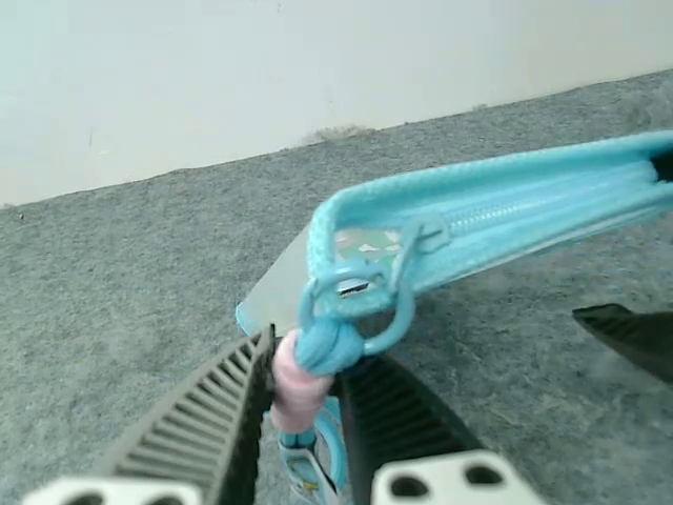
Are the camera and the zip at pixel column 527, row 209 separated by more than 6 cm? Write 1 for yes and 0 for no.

1

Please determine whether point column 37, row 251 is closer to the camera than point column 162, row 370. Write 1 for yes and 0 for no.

0

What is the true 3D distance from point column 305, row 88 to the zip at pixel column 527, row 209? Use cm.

35.0 cm

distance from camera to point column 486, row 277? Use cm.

30.7 cm

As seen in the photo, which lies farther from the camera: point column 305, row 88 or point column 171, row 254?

point column 305, row 88

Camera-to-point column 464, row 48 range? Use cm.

43.7 cm

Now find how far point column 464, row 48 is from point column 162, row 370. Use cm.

37.2 cm

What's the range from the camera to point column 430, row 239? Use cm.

11.3 cm

